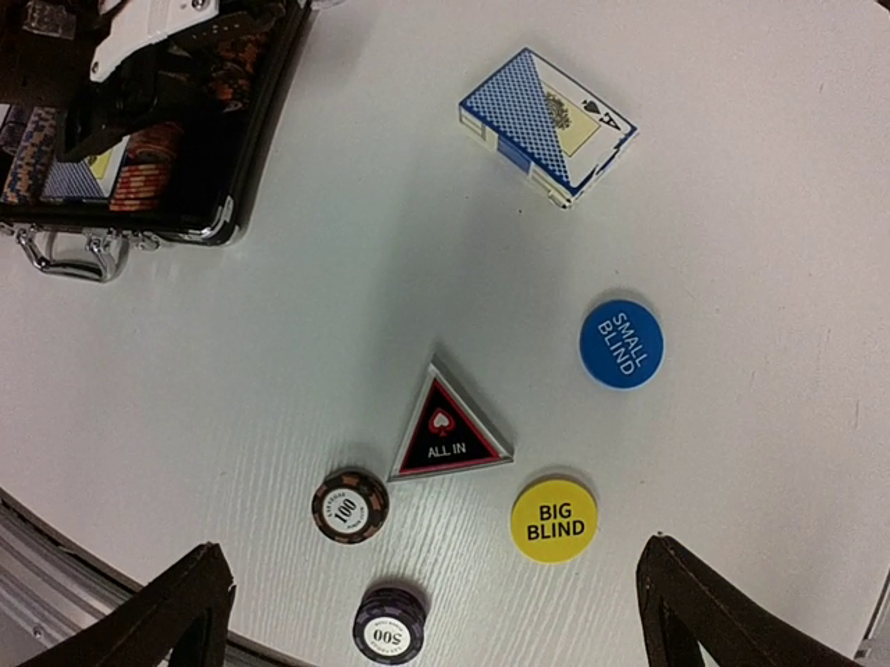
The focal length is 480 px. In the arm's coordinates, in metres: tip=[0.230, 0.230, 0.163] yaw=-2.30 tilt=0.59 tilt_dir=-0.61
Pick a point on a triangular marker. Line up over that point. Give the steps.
Triangular marker: pixel (449, 438)
Spot straight below the gripper: (456, 467)
Gap right in the picture ≈ -0.003 m
Gap up in the picture ≈ 0.017 m
Picture right, in the arm's axes = (cos(yaw), sin(yaw)) = (cos(-2.30), sin(-2.30)) = (-0.666, -0.746)
Picture up, in the arm's axes = (-sin(yaw), cos(yaw)) = (0.746, -0.666)
Move = gap right × picture right + gap up × picture up = -0.003 × (-0.666, -0.746) + 0.017 × (0.746, -0.666) = (0.015, -0.009) m
Target = tip + move = (0.230, 0.230) + (0.015, -0.009) = (0.245, 0.221) m
Distance to move = √(0.015² + (-0.009)²) = 0.017 m
Already lined up (within 0.02 m)? 0.017 < 0.02, so yes
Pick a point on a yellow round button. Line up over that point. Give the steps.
Yellow round button: pixel (554, 513)
Spot straight below the gripper: (456, 467)
Gap right in the picture ≈ 0.054 m
Gap up in the picture ≈ -0.028 m
Picture right, in the arm's axes = (cos(yaw), sin(yaw)) = (cos(-2.30), sin(-2.30)) = (-0.666, -0.746)
Picture up, in the arm's axes = (-sin(yaw), cos(yaw)) = (0.746, -0.666)
Move = gap right × picture right + gap up × picture up = 0.054 × (-0.666, -0.746) + (-0.028) × (0.746, -0.666) = (-0.057, -0.022) m
Target = tip + move = (0.230, 0.230) + (-0.057, -0.022) = (0.173, 0.208) m
Distance to move = √((-0.057)² + (-0.022)²) = 0.061 m
Already lined up (within 0.02 m)? 0.061 ≥ 0.02, so no
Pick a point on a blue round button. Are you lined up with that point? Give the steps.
Blue round button: pixel (622, 341)
Spot straight below the gripper: (456, 467)
Gap right in the picture ≈ 0.096 m
Gap up in the picture ≈ 0.068 m
Picture right, in the arm's axes = (cos(yaw), sin(yaw)) = (cos(-2.30), sin(-2.30)) = (-0.666, -0.746)
Picture up, in the arm's axes = (-sin(yaw), cos(yaw)) = (0.746, -0.666)
Move = gap right × picture right + gap up × picture up = 0.096 × (-0.666, -0.746) + 0.068 × (0.746, -0.666) = (-0.013, -0.117) m
Target = tip + move = (0.230, 0.230) + (-0.013, -0.117) = (0.217, 0.113) m
Distance to move = √((-0.013)² + (-0.117)²) = 0.118 m
Lined up (within 0.02 m)? 0.118 ≥ 0.02, so no
